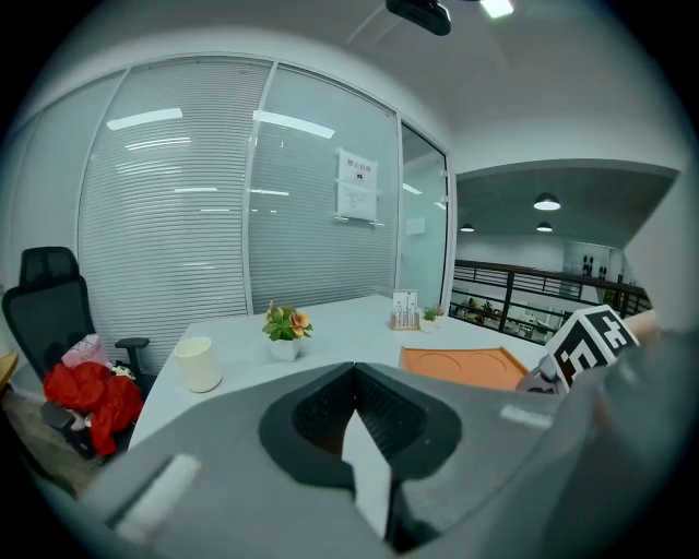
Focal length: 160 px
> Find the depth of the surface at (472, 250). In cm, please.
~498.4 centimetres.
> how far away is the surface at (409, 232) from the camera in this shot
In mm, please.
~1408 millimetres.
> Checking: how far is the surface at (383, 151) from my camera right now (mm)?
~1068 millimetres.
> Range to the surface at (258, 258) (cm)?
~79.6 centimetres.
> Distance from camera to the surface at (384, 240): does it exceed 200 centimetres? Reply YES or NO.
NO.
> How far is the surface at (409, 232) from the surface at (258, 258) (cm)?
~122.3 centimetres.
